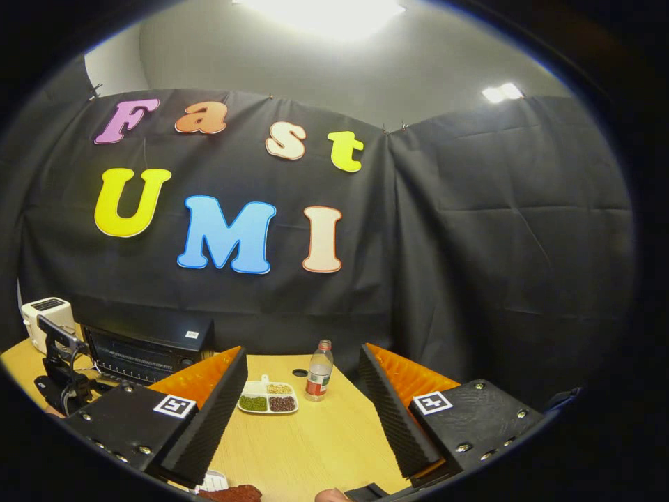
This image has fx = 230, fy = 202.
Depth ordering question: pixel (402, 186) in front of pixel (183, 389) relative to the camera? No.
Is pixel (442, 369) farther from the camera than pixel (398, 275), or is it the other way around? Pixel (398, 275).
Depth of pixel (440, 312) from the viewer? 31.8 inches.
